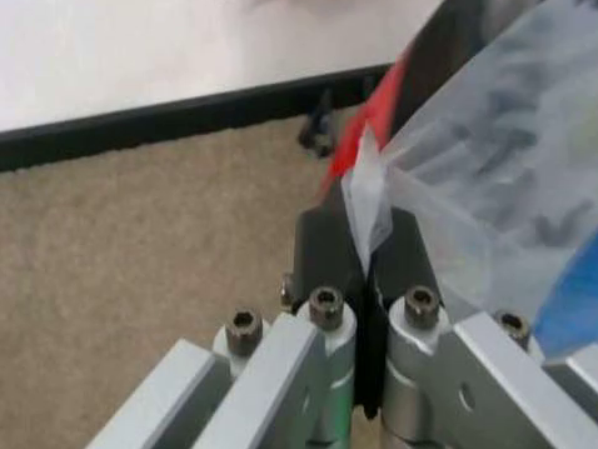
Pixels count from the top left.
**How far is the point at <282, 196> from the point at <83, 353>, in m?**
0.267 m.

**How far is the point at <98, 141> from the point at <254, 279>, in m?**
0.252 m.

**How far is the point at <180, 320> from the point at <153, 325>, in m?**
0.030 m.

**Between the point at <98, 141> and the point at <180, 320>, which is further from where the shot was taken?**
The point at <98, 141>.

